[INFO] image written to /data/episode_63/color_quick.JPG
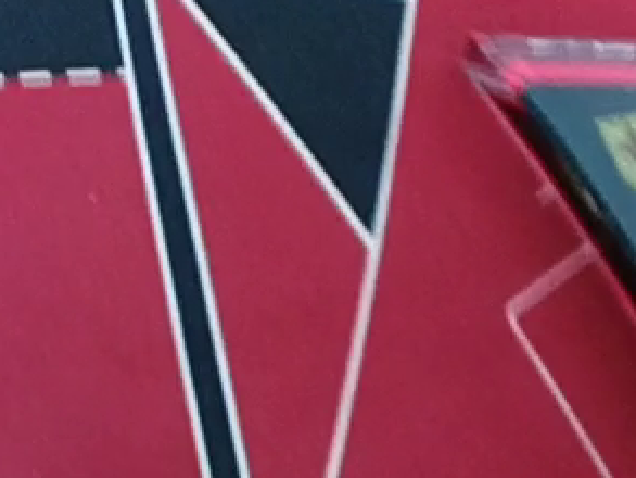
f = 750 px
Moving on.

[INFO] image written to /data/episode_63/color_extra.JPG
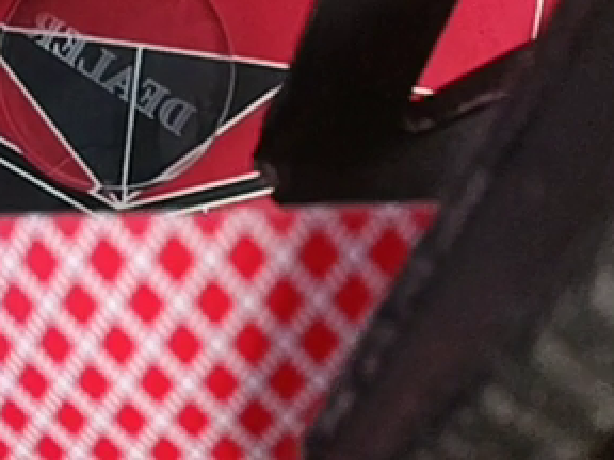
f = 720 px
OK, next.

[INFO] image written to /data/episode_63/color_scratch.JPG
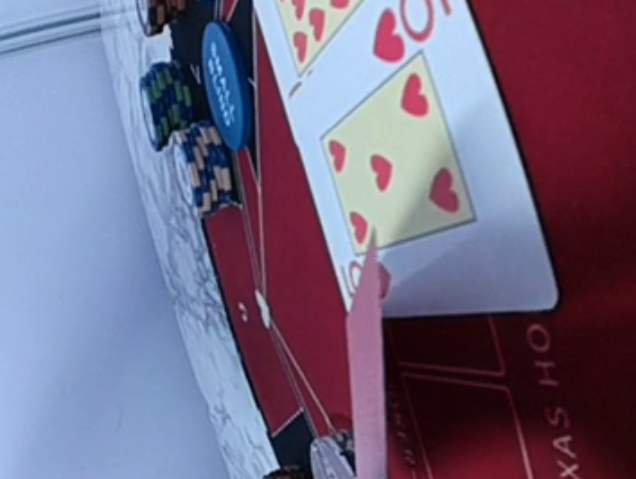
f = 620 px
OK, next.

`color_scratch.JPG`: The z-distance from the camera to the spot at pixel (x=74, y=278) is 68.5 cm.
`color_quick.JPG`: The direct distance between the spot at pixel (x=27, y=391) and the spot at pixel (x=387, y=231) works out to 5.5 cm.
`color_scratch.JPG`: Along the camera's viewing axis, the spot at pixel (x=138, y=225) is 71.2 cm out.
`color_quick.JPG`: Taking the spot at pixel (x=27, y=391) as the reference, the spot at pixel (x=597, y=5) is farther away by 2.0 cm.
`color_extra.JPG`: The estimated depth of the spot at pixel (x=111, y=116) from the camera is 17.2 cm.
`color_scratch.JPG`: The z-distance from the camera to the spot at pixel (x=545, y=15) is 7.6 cm.
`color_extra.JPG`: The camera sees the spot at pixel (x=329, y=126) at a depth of 6.9 cm.
